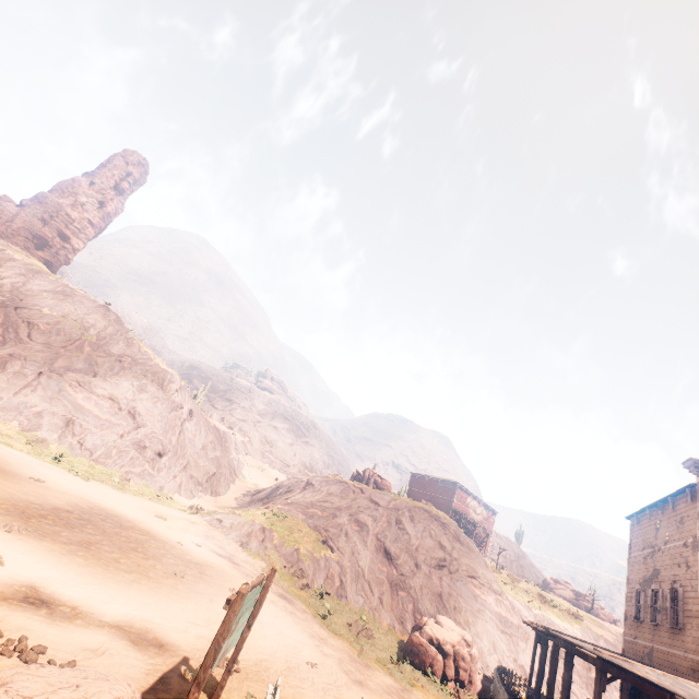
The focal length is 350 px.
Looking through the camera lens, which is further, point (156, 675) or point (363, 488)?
point (363, 488)

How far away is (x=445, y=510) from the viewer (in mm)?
44125

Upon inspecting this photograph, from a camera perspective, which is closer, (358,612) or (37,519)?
(37,519)

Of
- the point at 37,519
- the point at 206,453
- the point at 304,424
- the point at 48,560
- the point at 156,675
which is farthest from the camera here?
the point at 304,424

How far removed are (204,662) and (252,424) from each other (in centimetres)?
6052

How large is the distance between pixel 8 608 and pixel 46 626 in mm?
721

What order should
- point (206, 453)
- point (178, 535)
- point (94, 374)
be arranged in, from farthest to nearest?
1. point (206, 453)
2. point (94, 374)
3. point (178, 535)

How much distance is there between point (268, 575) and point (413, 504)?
26924 mm

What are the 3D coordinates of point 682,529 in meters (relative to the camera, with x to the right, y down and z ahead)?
(14.36, 7.76, 15.09)

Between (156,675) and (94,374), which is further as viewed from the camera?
(94,374)

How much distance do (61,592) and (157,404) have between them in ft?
84.9

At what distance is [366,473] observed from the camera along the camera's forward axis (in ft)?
123

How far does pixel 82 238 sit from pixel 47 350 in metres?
37.2

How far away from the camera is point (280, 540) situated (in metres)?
22.0

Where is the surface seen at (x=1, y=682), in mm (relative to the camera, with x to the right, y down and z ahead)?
(-2628, 2513, 2641)

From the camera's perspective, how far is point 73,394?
1055 inches

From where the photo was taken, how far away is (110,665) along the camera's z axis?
20.3ft

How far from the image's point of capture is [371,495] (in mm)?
31672

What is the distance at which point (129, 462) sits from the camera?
86.5ft

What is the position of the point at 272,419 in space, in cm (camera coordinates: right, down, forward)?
(-1440, 1318, 6538)

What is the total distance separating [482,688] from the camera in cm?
1612

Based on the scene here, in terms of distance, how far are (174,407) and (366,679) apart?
2816cm

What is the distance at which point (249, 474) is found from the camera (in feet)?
149
